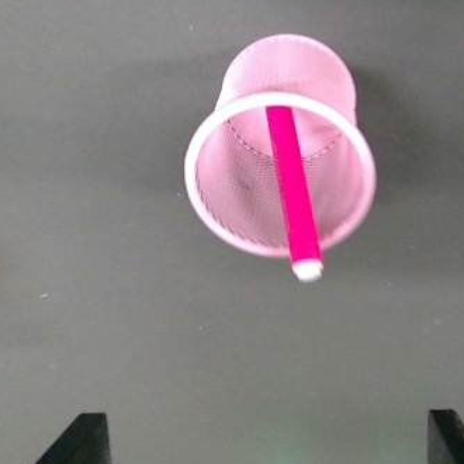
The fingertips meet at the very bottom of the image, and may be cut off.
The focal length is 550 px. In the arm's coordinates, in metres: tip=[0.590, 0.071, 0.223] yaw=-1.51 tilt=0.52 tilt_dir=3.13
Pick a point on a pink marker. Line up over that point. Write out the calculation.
Pink marker: pixel (303, 235)
Going straight down, the gripper lands at: (292, 213)
Error right in the image ≈ 0.006 m
Error up in the image ≈ -0.008 m
Image right, in the arm's axes = (cos(yaw), sin(yaw)) = (cos(-1.51), sin(-1.51)) = (0.061, -0.998)
Image up, in the arm's axes = (-sin(yaw), cos(yaw)) = (0.998, 0.061)
Move = error right · image right + error up · image up = 0.006 · (0.061, -0.998) + (-0.008) · (0.998, 0.061) = (-0.008, -0.006) m
Target = tip + move = (0.590, 0.071) + (-0.008, -0.006) = (0.582, 0.065) m
Length of the move = √((-0.008)² + (-0.006)²) = 0.010 m
Lined up already (within 0.02 m)? 0.010 < 0.02, so yes
